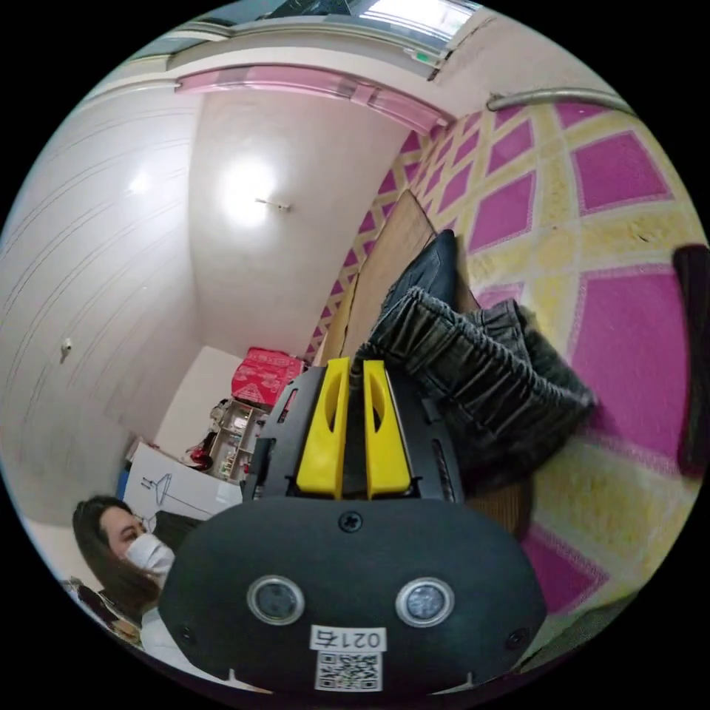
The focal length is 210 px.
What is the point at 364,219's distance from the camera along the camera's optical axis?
178.3cm

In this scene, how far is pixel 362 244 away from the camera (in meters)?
2.01

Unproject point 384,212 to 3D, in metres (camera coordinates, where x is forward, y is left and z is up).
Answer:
(1.707, -0.254, 1.416)

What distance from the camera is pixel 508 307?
0.892 feet

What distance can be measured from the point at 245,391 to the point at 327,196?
119.35 inches

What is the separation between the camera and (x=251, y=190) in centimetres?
153.5

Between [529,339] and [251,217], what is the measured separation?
8.486 ft

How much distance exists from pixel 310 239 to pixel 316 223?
0.20m

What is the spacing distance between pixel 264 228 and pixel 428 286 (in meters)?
2.24

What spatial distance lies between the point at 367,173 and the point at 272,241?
1.26 m

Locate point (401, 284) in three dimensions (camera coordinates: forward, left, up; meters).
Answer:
(0.686, -0.153, 0.263)

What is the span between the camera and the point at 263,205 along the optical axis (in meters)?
1.69

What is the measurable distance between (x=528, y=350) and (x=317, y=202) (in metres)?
2.19

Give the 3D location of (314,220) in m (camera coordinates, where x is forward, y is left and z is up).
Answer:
(1.832, 0.440, 1.422)

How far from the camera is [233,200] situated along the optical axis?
5.250ft

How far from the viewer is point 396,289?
2.398ft

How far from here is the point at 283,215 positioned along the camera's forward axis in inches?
70.27

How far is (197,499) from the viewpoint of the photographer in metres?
1.87
